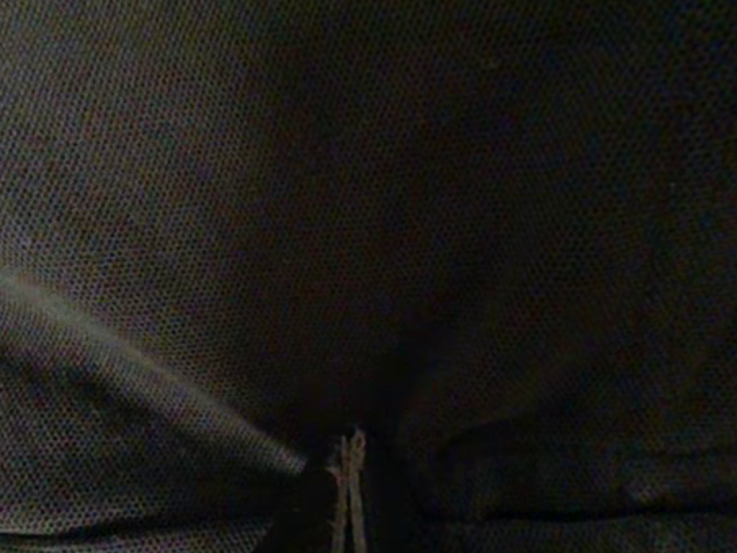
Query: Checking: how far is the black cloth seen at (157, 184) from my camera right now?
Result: Estimated at 90 mm.
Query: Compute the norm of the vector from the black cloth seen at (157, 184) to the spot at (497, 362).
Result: They're about 67 mm apart.
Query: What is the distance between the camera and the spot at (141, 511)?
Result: Around 103 mm.
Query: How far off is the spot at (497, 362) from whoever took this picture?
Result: Looks like 95 mm.
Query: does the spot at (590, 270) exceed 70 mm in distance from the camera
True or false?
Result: True
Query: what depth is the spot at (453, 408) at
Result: 98 mm or so.
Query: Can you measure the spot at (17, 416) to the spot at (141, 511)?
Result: About 31 mm, straight-line.
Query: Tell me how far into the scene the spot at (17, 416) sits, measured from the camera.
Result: I'd estimate 101 mm.
